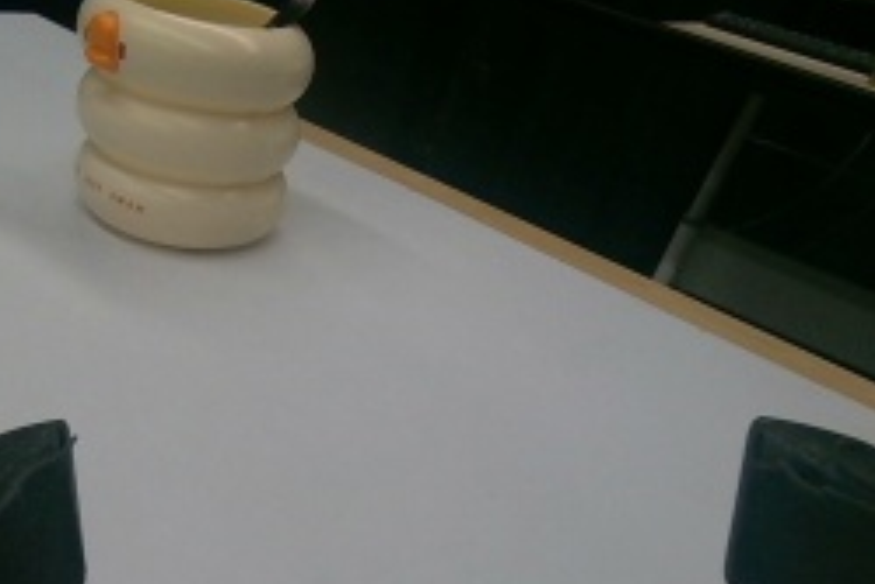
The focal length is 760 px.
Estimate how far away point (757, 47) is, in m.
1.131
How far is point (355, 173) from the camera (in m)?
0.509
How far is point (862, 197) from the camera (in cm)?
144.7
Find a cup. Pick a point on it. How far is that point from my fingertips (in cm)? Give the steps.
Where the fingertips would meet: at (394, 450), depth: about 11.2 cm
Cup: at (190, 120), depth: about 31.9 cm
Forward = object depth - fingertip depth = 31.9 - 11.2 = 20.7 cm
Right of the fingertips: about -6.9 cm
Down from the fingertips: about -12.6 cm
Straight-line distance = sqrt(forward^2 + right^2 + down^2) = sqrt(20.7^2 + (-6.9)^2 + (-12.6)^2) = 25.2 cm
